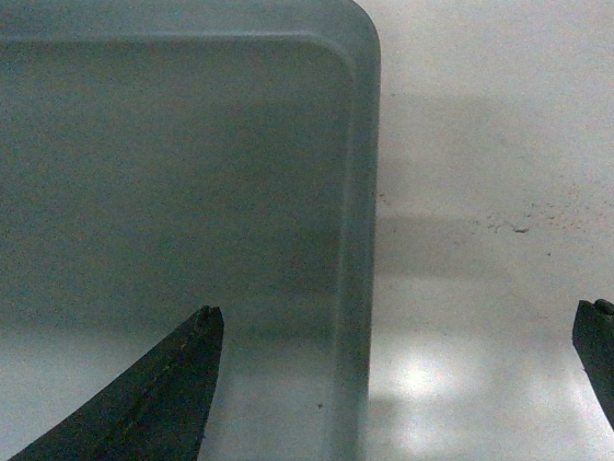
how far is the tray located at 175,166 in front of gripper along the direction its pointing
Estimated 0.058 metres.
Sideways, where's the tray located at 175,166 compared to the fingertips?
0.071 metres to the left, approximately.
